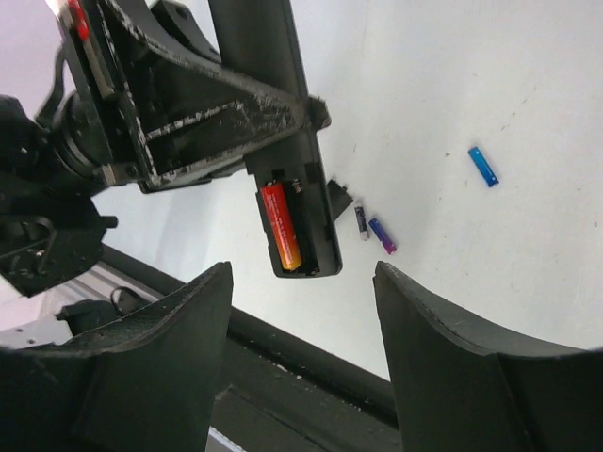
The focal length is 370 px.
Distance the end effector must still advance to come level with the red-orange battery at x=273, y=193? Answer in millimetres. Roughly is fine.
Answer: 45
Tell me how much farther the gripper must advance to line up with the blue battery at x=476, y=154. Answer in millimetres. Roughly is fine.
Answer: 208
State whether the red-orange battery at x=273, y=193 appears left or right of the gripper.
Answer: left
If the gripper were to line up with the blue battery at x=476, y=154, would it shift left or right?
Answer: right
